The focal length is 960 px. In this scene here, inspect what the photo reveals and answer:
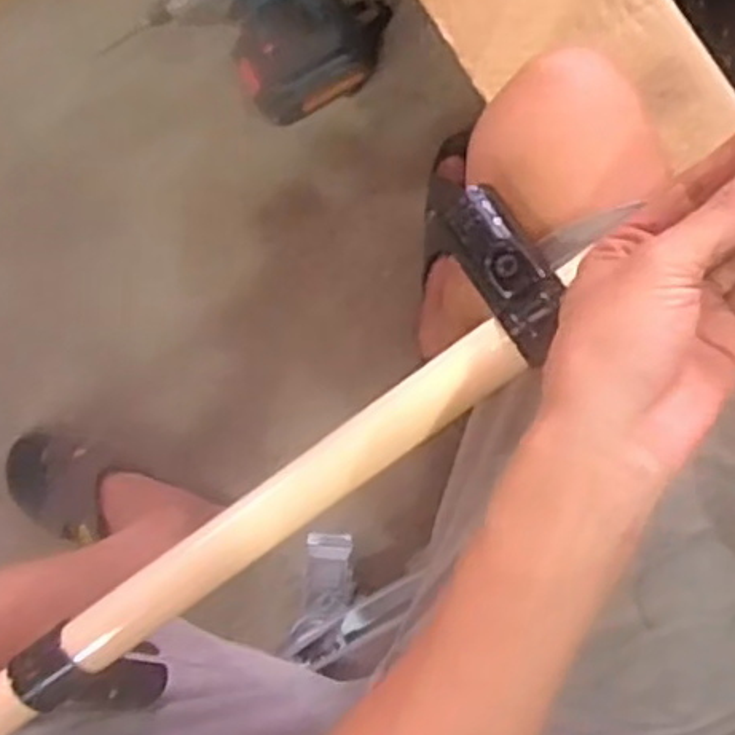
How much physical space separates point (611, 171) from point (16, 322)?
0.76 meters

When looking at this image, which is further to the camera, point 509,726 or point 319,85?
point 319,85

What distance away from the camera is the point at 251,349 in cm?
98.3

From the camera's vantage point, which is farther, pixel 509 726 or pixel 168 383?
pixel 168 383

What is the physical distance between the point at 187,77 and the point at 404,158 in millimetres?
221

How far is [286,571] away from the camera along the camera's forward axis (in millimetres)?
976

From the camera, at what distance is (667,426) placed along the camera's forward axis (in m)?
0.33

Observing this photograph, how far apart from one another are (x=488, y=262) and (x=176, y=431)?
61.7cm

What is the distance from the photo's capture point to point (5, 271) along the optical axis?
1.04 meters

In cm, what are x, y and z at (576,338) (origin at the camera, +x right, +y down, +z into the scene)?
(7.4, -1.0, 33.9)

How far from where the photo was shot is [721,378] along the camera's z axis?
0.35 m

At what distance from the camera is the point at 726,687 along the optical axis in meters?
0.42

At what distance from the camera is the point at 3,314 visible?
104.3 cm

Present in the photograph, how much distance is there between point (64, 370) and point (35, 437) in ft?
0.24

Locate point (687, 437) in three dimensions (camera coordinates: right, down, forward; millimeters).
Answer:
(114, 25, 335)

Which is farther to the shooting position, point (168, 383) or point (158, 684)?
point (168, 383)

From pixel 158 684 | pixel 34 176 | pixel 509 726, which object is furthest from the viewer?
pixel 34 176

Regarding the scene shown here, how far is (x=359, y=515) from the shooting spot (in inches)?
38.37

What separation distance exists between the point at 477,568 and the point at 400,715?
0.195 ft

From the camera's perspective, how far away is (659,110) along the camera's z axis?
2.025 feet

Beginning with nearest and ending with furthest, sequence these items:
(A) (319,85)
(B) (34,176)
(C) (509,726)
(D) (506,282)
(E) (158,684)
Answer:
1. (C) (509,726)
2. (D) (506,282)
3. (E) (158,684)
4. (A) (319,85)
5. (B) (34,176)

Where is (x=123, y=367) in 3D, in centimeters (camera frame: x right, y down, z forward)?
(-24.6, 0.3, 101.3)

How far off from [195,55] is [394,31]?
0.19m
